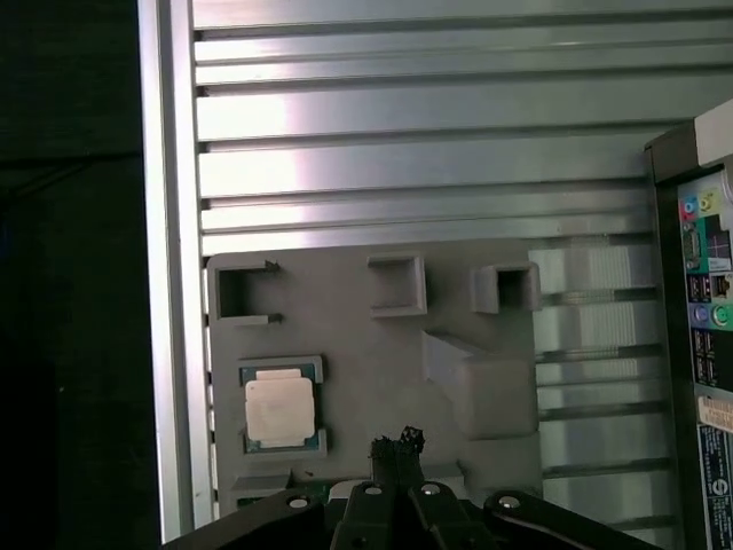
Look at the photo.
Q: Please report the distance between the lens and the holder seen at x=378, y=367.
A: 30.5 centimeters from the camera.
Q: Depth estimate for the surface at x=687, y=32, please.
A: Estimated at 32.2 centimeters.
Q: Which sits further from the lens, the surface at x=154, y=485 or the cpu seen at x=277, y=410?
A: The surface at x=154, y=485 lies farther out.
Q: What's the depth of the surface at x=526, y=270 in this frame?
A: Its depth is about 27.4 centimeters.
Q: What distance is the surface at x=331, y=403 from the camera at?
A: It's 30.4 centimeters away.
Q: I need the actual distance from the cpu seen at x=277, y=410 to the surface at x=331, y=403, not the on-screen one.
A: 3.7 centimeters
